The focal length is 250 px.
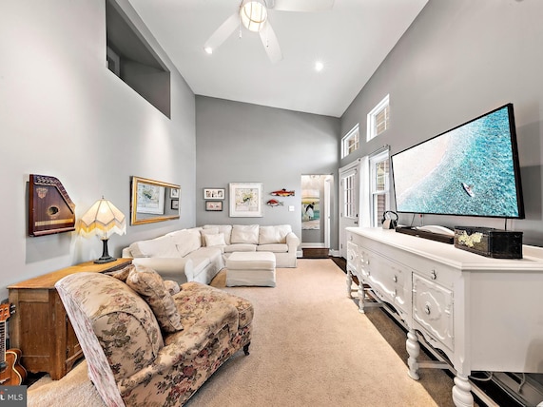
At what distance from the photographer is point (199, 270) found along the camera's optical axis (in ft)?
11.3

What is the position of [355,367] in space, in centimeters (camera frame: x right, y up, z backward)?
(64, -127, -192)

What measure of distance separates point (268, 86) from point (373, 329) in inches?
178

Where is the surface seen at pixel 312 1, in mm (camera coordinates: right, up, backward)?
(308, 1537, -1891)

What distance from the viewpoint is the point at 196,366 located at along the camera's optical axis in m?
1.57

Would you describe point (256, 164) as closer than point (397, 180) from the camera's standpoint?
No

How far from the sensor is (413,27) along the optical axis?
2.93 metres

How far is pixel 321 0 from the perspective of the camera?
6.15 ft

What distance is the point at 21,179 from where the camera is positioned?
1859 mm

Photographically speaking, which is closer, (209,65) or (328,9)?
(328,9)

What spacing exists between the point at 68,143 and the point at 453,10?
3.73 metres

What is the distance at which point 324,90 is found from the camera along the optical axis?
491cm

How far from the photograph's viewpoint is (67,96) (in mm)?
2276

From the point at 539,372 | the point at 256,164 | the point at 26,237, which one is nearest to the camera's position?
the point at 539,372

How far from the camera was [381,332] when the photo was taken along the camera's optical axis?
2464mm

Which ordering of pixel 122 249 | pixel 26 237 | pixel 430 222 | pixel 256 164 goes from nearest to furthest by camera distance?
1. pixel 26 237
2. pixel 430 222
3. pixel 122 249
4. pixel 256 164

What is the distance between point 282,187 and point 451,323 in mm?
4933

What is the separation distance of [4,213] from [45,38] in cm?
151

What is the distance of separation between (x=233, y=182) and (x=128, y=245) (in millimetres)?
3219

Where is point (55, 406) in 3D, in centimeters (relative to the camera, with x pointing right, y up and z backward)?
(-134, -126, -150)

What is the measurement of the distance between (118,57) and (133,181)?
2300mm

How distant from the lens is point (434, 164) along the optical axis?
2.18 meters

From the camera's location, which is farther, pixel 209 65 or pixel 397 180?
pixel 209 65
